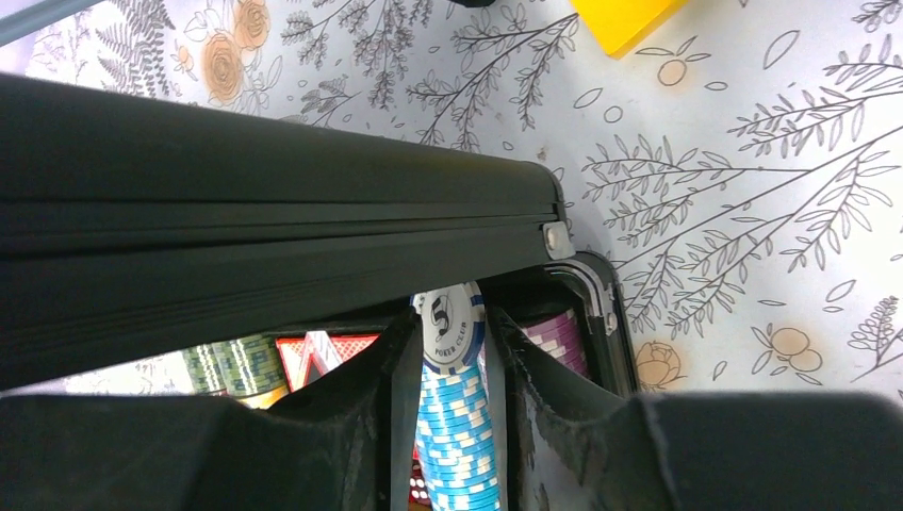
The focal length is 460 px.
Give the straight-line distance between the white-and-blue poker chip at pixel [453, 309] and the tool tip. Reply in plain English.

The straight-line distance between the gripper tips and the white-and-blue poker chip at pixel [453, 309] is 0.7cm.

